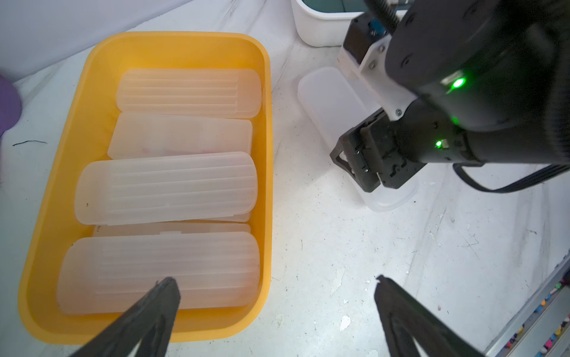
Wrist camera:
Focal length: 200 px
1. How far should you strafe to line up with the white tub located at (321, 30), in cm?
6.9 cm to the right.
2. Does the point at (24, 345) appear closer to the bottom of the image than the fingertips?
Yes.
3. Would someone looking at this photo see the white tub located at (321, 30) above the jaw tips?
Yes.
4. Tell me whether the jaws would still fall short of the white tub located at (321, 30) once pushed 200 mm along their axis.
Yes.
